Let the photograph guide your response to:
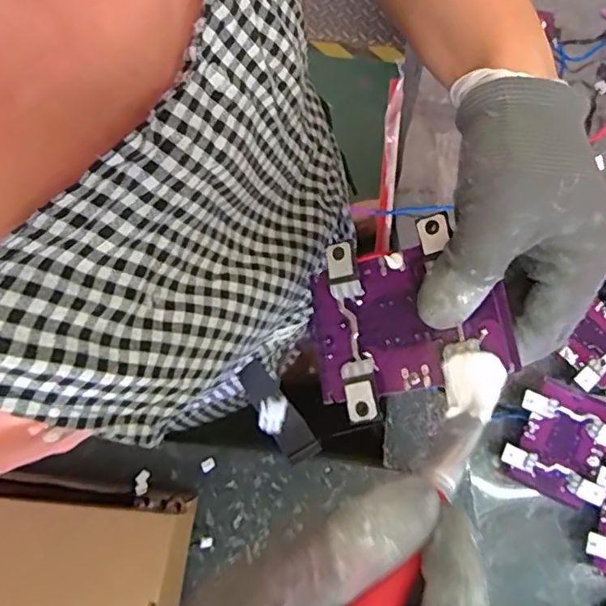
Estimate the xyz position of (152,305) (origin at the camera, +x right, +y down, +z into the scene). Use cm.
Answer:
(-6.1, -0.1, 24.6)

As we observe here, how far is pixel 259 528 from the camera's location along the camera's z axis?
1.855 ft

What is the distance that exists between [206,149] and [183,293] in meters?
0.07

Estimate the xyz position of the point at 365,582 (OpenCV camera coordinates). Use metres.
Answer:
(0.019, 0.077, 0.178)

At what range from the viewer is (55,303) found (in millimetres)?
204

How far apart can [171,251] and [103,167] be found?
6.5 centimetres

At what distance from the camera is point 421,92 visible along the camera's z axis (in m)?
0.62

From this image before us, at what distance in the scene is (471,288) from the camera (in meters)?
0.23

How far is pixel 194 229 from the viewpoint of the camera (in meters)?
0.25

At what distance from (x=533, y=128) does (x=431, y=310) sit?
0.291 ft

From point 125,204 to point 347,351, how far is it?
0.430 feet

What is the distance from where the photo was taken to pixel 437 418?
564mm

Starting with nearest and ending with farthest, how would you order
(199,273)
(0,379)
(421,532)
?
1. (421,532)
2. (0,379)
3. (199,273)

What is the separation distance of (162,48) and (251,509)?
46.0 centimetres

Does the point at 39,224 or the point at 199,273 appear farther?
the point at 199,273

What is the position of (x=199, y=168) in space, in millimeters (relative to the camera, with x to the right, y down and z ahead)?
(-39, -53, 218)

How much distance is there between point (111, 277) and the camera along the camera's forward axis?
22.2 centimetres

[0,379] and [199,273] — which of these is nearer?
[0,379]

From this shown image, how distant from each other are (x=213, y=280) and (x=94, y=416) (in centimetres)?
7.3

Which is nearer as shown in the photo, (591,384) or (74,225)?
(74,225)

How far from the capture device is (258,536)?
0.56 meters

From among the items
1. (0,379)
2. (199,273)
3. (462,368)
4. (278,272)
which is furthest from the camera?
(278,272)

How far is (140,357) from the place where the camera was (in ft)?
0.77
